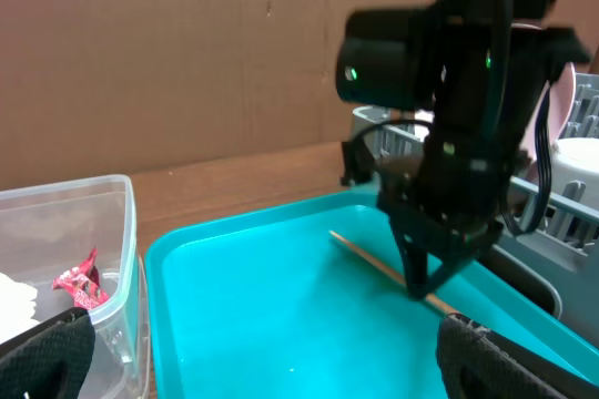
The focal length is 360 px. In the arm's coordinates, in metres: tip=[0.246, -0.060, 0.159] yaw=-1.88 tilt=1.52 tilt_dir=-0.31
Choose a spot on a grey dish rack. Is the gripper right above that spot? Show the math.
Grey dish rack: at (566, 256)
Where the gripper would land: below the image
Offset right in the image ≈ 0.227 m
Offset up in the image ≈ 0.153 m
Image right, in the arm's axes = (cos(yaw), sin(yaw)) = (cos(-1.88), sin(-1.88)) = (-0.304, -0.953)
Image up, in the arm's axes = (-sin(yaw), cos(yaw)) = (0.953, -0.304)
Move = offset right × image right + offset up × image up = 0.227 × (-0.304, -0.953) + 0.153 × (0.953, -0.304) = (0.077, -0.263) m
Goal = tip + move = (0.246, -0.060) + (0.077, -0.263) = (0.323, -0.323) m
Length of the move = √(0.077² + (-0.263)²) = 0.274 m
Lined up (within 0.02 m)? 0.274 ≥ 0.02, so no
